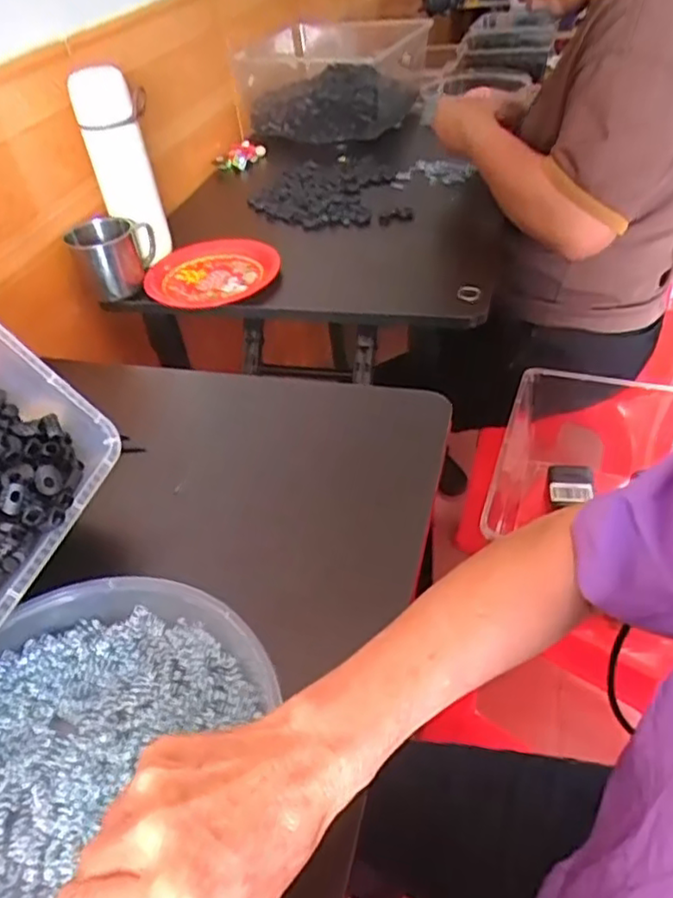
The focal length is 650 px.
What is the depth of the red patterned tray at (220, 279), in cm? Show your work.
Edges: (143, 288), (281, 261)
Actual span ≈ 18.2 cm
Span in pixels = √((281 - 143)² + (288 - 261)²) = 141 px
Distance = focal length × actual span / span in pixels = 650 × 18.2 / 141 = 83.9 cm
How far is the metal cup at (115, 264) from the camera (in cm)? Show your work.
Edges: (64, 242), (155, 242)
Actual span ≈ 11.7 cm
Span in pixels = 155 - 64 = 91 px
Distance = focal length × actual span / span in pixels = 650 × 11.7 / 91 = 83.6 cm
